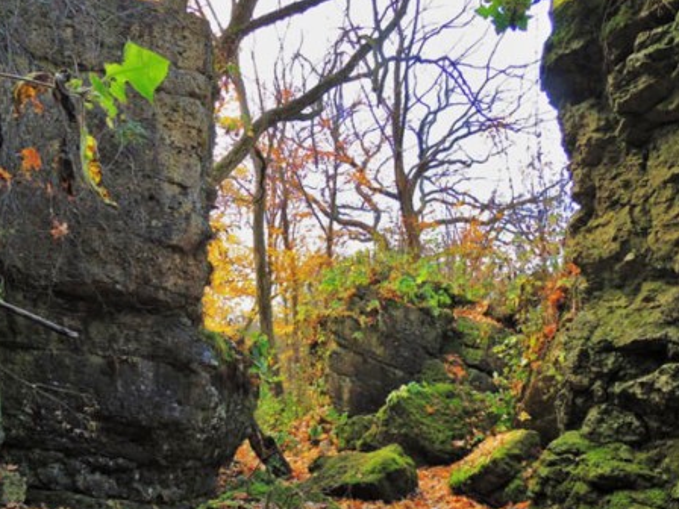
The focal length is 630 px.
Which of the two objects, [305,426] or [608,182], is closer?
[608,182]

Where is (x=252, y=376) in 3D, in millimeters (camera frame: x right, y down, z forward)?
(-1165, 1626, 8312)

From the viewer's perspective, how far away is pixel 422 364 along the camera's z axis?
1243cm

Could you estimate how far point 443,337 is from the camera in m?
12.9

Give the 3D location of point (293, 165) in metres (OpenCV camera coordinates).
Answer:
(-1.55, -2.92, 20.91)

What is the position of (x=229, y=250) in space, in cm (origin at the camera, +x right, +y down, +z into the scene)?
(-361, -12, 2051)

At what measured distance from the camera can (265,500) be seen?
5.30m

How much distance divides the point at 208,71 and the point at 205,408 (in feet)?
13.2

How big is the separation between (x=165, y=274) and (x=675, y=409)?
5179 mm

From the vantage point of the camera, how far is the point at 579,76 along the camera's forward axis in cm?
416

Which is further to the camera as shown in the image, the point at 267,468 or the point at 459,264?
the point at 459,264

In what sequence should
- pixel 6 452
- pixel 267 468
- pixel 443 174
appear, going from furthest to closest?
pixel 443 174
pixel 267 468
pixel 6 452

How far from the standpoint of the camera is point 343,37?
34.5ft

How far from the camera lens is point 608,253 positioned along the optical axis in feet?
12.6

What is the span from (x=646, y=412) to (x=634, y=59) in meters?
1.88

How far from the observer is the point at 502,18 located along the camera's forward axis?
2.62 m

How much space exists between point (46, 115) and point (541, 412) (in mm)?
7093

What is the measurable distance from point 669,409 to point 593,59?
2.14 m

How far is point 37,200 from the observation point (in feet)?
20.5

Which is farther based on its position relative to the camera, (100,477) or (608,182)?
(100,477)

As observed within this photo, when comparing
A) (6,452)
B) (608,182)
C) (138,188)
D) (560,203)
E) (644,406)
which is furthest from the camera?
(560,203)

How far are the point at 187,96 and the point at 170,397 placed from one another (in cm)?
349

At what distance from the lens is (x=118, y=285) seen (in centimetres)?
656
